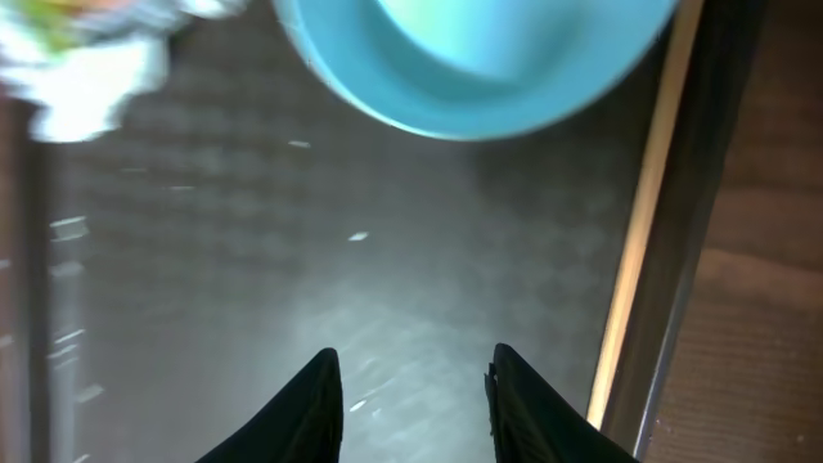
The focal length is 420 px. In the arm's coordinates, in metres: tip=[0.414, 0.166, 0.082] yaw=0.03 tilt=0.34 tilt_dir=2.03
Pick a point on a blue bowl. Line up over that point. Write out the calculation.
Blue bowl: pixel (464, 70)
Spot straight below the gripper: (438, 285)
Gap right in the image ~ 0.010 m
Gap up in the image ~ 0.090 m
Image right, in the arm's axes = (cos(yaw), sin(yaw)) = (cos(0.03), sin(0.03)) = (1.000, 0.030)
Image up, in the arm's axes = (-sin(yaw), cos(yaw)) = (-0.030, 1.000)
Move = gap right * image right + gap up * image up = 0.010 * (1.000, 0.030) + 0.090 * (-0.030, 1.000) = (0.007, 0.090) m
New position = tip + move = (0.414, 0.166) + (0.007, 0.090) = (0.421, 0.256) m
Distance to move = sqrt(0.007**2 + 0.090**2) = 0.090 m
Already lined up (within 0.02 m)? 0.090 >= 0.02, so no
